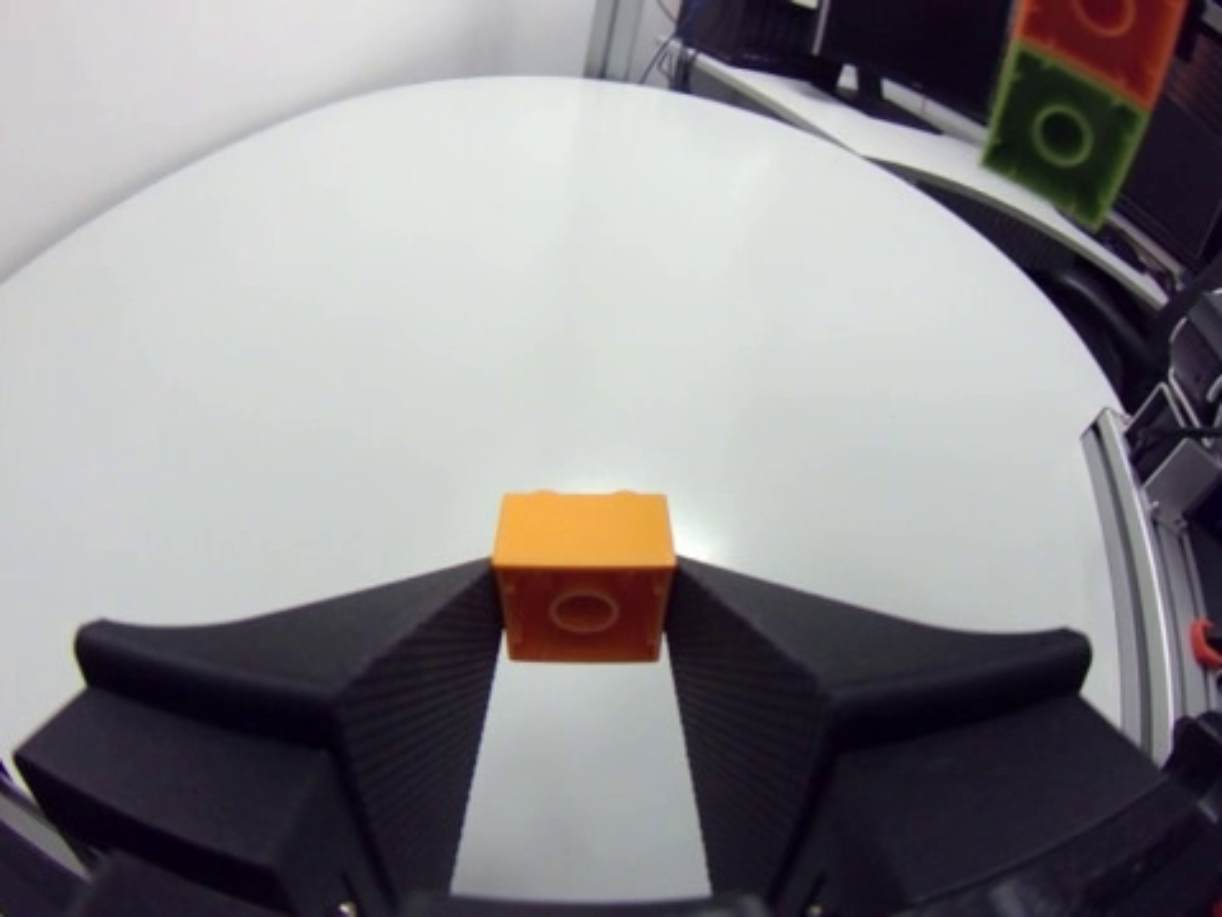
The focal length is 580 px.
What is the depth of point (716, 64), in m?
1.096
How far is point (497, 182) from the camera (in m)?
0.471
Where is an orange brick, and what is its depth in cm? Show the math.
Location: (586, 543)
Edges: (497, 576), (670, 576)
Size in the image = 670 - 497 = 173 px
Real size ≈ 2.9 cm
Distance = focal length * real size / size in the image = 580 * 2.9 / 173 = 9.7 cm
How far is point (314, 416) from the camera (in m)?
0.265
